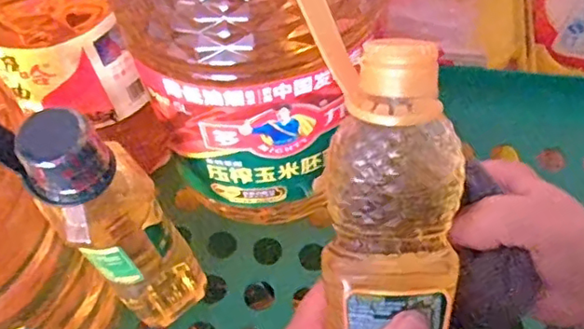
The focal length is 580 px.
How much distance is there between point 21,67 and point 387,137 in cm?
26.6

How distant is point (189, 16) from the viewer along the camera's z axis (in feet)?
0.992

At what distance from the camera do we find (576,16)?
0.533m

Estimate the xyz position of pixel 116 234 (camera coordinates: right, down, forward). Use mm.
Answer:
(-104, 42, 347)

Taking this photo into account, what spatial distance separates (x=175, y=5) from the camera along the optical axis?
0.990 ft

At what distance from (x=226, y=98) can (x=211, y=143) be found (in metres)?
0.051

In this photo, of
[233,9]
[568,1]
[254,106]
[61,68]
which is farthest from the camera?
[568,1]

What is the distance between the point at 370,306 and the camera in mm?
278

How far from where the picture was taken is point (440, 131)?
0.260m

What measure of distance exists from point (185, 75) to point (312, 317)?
0.490 ft

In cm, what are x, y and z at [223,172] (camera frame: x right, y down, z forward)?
(-4.8, 0.6, 41.2)

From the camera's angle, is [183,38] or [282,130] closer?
[183,38]

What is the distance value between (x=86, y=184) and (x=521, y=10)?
1.680 ft

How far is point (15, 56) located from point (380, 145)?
0.261m

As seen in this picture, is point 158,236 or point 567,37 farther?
point 567,37

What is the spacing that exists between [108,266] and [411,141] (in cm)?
19.4

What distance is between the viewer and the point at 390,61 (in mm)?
248

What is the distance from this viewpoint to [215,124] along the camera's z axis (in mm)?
357

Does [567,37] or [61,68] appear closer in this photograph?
[61,68]

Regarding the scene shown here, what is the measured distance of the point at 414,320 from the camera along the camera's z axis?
272 millimetres

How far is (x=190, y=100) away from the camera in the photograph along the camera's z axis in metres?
0.338

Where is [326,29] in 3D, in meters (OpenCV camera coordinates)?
(0.016, -0.064, 0.280)

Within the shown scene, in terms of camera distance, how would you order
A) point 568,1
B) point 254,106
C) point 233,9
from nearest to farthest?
1. point 233,9
2. point 254,106
3. point 568,1
